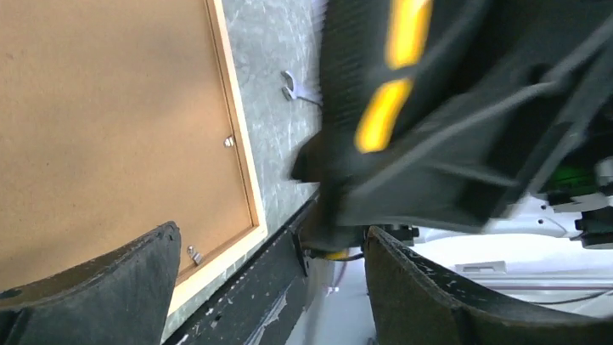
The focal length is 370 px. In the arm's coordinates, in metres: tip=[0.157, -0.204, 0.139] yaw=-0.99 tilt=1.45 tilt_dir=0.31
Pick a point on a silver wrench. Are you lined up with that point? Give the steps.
Silver wrench: at (296, 91)
Where the gripper would land if lowered vertically: (271, 230)
Gap right in the picture ≈ 0.303 m
Gap up in the picture ≈ 0.310 m
Picture right, in the arm's axes = (cos(yaw), sin(yaw)) = (cos(-0.99), sin(-0.99)) = (0.549, -0.836)
Picture up, in the arm's axes = (-sin(yaw), cos(yaw)) = (0.836, 0.549)
Move = gap right * picture right + gap up * picture up = 0.303 * (0.549, -0.836) + 0.310 * (0.836, 0.549) = (0.426, -0.083) m
Target = tip + move = (0.157, -0.204) + (0.426, -0.083) = (0.583, -0.287) m
Length of the move = sqrt(0.426^2 + (-0.083)^2) = 0.434 m
Lined up (within 0.02 m)? 0.434 >= 0.02, so no
